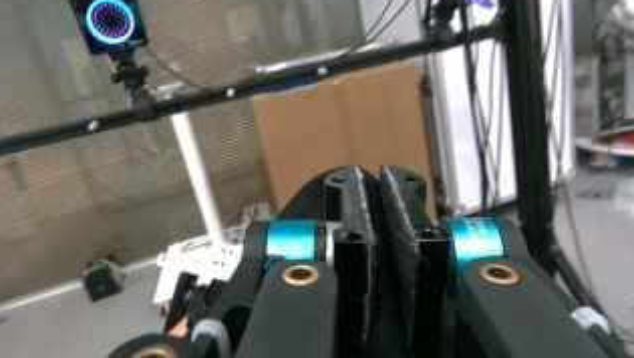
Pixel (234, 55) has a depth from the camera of 245.4 centimetres.
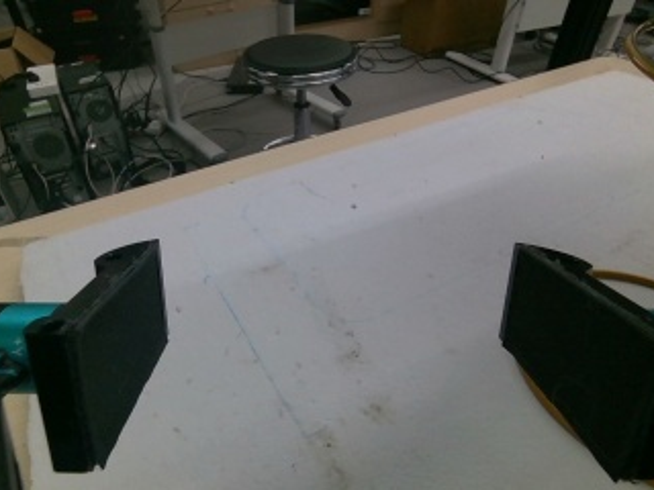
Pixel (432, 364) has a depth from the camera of 28.3 centimetres.
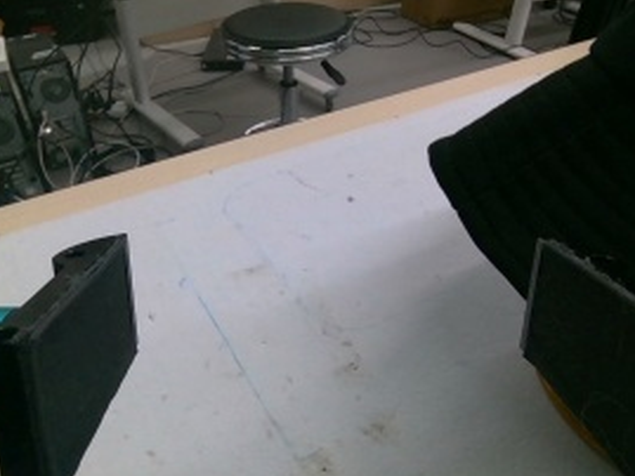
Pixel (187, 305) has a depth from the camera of 32.4 centimetres.
